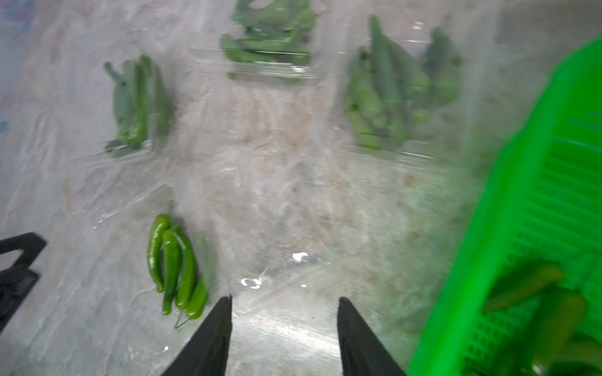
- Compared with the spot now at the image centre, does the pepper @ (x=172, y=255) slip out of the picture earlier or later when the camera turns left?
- Later
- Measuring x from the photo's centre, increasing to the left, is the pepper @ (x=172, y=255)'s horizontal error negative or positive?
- Positive
